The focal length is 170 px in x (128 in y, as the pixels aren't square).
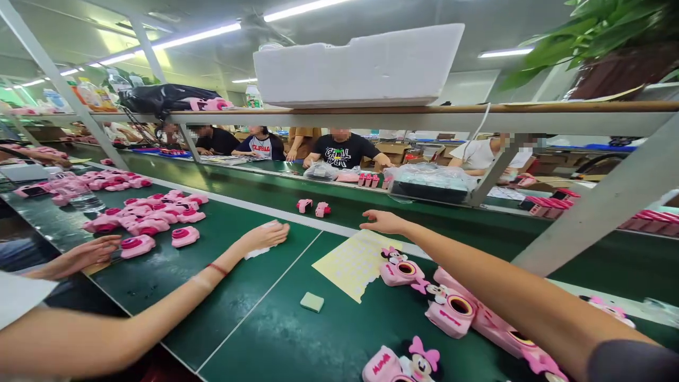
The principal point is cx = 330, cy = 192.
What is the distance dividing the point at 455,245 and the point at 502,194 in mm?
1108

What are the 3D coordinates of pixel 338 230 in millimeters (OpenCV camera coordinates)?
(27, 176, 574)

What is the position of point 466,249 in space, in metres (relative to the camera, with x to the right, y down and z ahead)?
(0.203, 0.115, 0.249)

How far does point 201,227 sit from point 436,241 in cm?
73.0

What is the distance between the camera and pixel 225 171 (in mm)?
1498

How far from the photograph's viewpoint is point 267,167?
6.327 feet

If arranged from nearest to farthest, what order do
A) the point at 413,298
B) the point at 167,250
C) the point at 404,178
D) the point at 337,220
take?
the point at 413,298 → the point at 167,250 → the point at 404,178 → the point at 337,220

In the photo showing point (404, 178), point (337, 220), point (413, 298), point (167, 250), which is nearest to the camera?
point (413, 298)

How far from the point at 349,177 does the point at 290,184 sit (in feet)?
1.36

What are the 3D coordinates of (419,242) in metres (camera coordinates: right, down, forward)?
(0.170, 0.129, 0.319)

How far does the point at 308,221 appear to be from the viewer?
61.8cm

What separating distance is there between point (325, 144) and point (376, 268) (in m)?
1.43

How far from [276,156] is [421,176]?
154.7 centimetres

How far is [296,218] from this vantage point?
0.63 meters

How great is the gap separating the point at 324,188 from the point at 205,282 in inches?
30.84

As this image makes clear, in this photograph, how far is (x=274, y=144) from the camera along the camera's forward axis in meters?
1.87

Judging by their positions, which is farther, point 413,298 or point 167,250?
point 167,250

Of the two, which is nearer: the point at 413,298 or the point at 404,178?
the point at 413,298

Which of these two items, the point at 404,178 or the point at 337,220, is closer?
the point at 404,178

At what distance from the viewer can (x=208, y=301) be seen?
33.8 centimetres

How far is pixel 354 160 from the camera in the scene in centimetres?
152.9

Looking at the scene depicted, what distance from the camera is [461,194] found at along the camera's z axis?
0.77 metres

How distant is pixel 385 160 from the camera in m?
1.33
